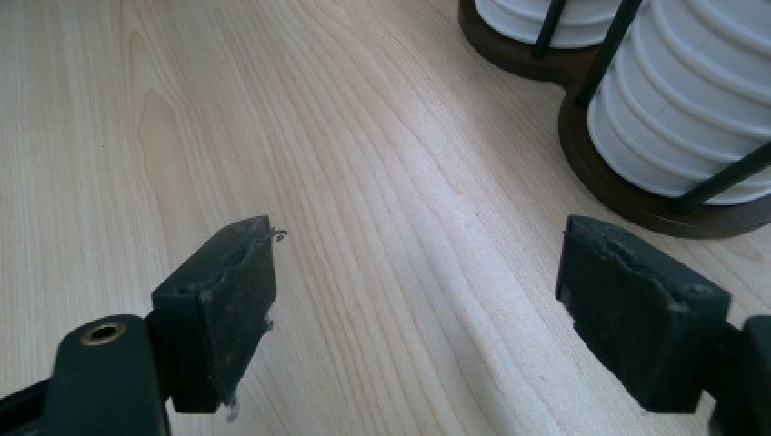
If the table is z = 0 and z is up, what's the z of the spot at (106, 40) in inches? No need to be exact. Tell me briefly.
Its height is 0 inches.
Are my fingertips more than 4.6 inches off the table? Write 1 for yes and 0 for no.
0
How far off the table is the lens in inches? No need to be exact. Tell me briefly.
The camera is at 7 inches.
